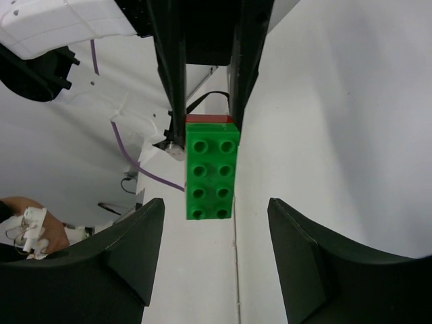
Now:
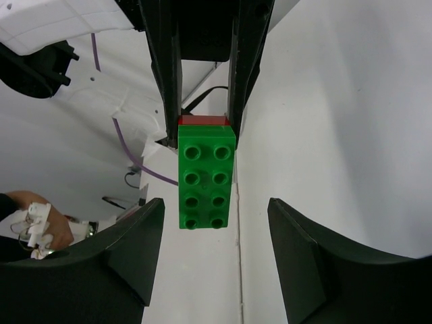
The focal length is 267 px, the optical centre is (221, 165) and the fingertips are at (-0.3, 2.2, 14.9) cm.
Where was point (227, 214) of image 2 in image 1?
[231, 206]
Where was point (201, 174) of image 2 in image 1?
[208, 167]
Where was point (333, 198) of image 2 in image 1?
[328, 198]
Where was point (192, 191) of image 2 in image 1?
[199, 183]
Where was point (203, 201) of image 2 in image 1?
[209, 192]
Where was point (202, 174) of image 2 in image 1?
[208, 167]
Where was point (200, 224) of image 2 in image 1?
[206, 215]
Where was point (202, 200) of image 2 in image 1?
[208, 191]
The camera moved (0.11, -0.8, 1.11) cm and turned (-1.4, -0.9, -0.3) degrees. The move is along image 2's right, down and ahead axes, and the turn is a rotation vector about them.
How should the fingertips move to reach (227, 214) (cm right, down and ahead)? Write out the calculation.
Match in image 1: (231, 206)
Lens distortion: small
Corrected for the turn = (231, 206) rotated by (1.4, 0.9, 0.3) degrees = (235, 199)
Shift in y = 199 - 214 = -15 px
Pixels from centre = 199 - 165 = 34 px
Depth = (focal length * move down - pixels from centre * move ahead) / shift = (267 * (-0.8) - 34 * 1.11) / (-15) = (-213.6 - 37.74) / (-15) = -251.34 / (-15) = 16.8 cm
Right of the camera = (x - centre x) * depth / focal length = (227 - 221) * 16.8 / 267 = 0.4 cm
Down from the camera = (y - centre y) * depth / focal length = (214 - 165) * 16.8 / 267 = 3.1 cm
From the fingertips = (right, down, depth) - fingertips = (0.4, 3.1, 16.8) - (-0.3, 2.2, 14.9) = (0.7, 0.9, 1.9) cm
Between the fingers? no
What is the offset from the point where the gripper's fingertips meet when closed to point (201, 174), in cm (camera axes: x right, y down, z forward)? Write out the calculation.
Match in image 1: (208, 167)
Lens distortion: small
Corrected for the turn = (208, 167) rotated by (1.4, 0.9, 0.3) degrees = (212, 160)
Shift in y = 160 - 174 = -14 px
Pixels from centre = 160 - 165 = -5 px
Depth = (focal length * move down - pixels from centre * move ahead) / shift = (267 * (-0.8) - (-5) * 1.11) / (-14) = (-213.6 - (-5.55)) / (-14) = -208.05 / (-14) = 14.9 cm
Right of the camera = (x - centre x) * depth / focal length = (201 - 221) * 14.9 / 267 = -1.1 cm
Down from the camera = (y - centre y) * depth / focal length = (174 - 165) * 14.9 / 267 = 0.5 cm
From the fingertips = (right, down, depth) - fingertips = (-1.1, 0.5, 14.9) - (-0.3, 2.2, 14.9) = (-0.8, -1.7, 0.0) cm
Between the fingers? maybe
